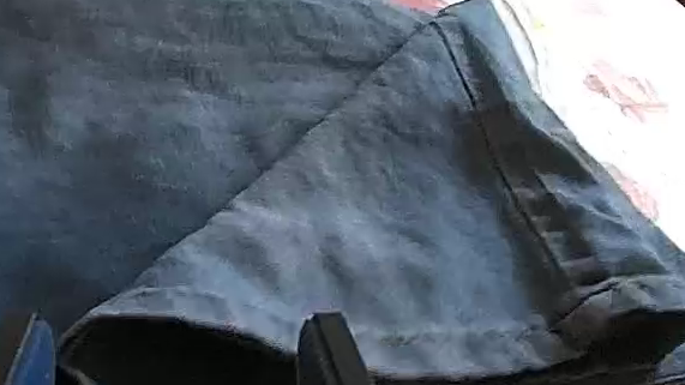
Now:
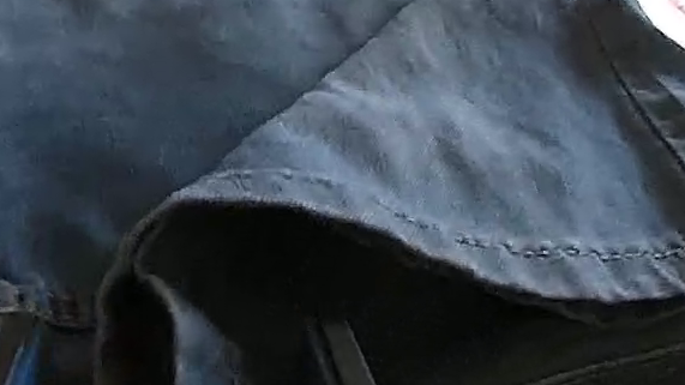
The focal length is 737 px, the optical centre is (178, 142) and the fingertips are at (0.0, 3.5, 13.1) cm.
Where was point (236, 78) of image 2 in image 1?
[162, 200]
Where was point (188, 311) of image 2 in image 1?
out of view
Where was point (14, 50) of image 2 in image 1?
out of view
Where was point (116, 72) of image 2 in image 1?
[63, 197]
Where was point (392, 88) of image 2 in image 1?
[292, 204]
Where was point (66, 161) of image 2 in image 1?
[22, 275]
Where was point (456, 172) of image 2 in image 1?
[335, 277]
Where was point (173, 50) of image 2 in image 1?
[109, 178]
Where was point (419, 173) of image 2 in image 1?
[303, 279]
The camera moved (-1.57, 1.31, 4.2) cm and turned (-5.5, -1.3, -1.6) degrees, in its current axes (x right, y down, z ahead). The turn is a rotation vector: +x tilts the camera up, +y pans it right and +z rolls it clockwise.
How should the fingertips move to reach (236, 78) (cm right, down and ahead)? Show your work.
Same point in image 1: (162, 200)
Lens distortion: small
With the camera's turn undone = (162, 200) rotated by (5.5, 1.3, 1.6) degrees = (178, 129)
Shift in x = 178 - 236 = -58 px
Pixels from centre = 178 - 178 = 0 px
Depth = (focal length × move right - pixels from centre × move ahead) / shift = (737 × (-1.57) - 0 × 4.2) / (-58) = (-1157.09 - 0) / (-58) = -1157.09 / (-58) = 19.9 cm
Right of the camera = (x - centre x) × depth / focal length = (236 - 178) × 19.9 / 737 = 1.6 cm
Down from the camera = (y - centre y) × depth / focal length = (78 - 142) × 19.9 / 737 = -1.7 cm
Offset = (right, down, depth) - fingertips = (1.6, -1.7, 19.9) - (0.0, 3.5, 13.1) = (1.6, -5.2, 6.8) cm
Between the fingers? no
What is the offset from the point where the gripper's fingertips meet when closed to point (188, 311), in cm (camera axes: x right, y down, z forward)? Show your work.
Same point in image 1: out of view, so can't triangulate
Depth by eye ≈ 11.9 cm
Right of the camera = (x - centre x) × depth / focal length = (188 - 178) × 11.9 / 737 = 0.2 cm
Down from the camera = (y - centre y) × depth / focal length = (311 - 142) × 11.9 / 737 = 2.7 cm
Offset = (right, down, depth) - fingertips = (0.2, 2.7, 11.9) - (0.0, 3.5, 13.1) = (0.2, -0.8, -1.2) cm
Between the fingers? yes
